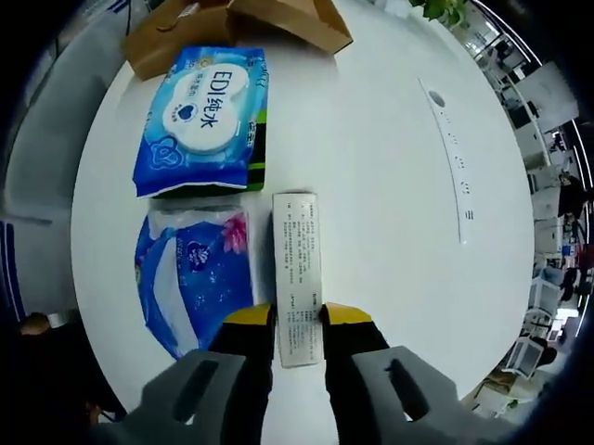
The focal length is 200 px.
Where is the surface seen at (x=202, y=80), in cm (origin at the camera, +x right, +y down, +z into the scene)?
(-9.3, -13.6, 13.8)

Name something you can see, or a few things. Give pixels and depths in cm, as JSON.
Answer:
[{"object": "carton", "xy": [297, 279], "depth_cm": 11.2}]

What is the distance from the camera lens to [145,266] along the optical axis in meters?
0.11

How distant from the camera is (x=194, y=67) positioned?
0.14m

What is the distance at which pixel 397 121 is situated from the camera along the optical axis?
209 millimetres

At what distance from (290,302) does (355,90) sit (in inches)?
9.91

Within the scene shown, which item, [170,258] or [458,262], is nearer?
[170,258]

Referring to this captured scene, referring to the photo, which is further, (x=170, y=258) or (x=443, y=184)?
(x=443, y=184)

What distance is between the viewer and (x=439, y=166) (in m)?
0.21

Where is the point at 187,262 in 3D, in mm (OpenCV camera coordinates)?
(-70, 27, 107)

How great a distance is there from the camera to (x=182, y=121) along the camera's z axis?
0.423 ft

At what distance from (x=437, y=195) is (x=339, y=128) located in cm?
15.2

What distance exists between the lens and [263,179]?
0.17 metres

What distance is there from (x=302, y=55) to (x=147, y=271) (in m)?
0.31

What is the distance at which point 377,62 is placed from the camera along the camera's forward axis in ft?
0.73

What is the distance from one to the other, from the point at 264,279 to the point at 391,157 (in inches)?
7.49

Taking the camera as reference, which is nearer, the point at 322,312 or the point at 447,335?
the point at 322,312

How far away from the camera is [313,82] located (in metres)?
0.20
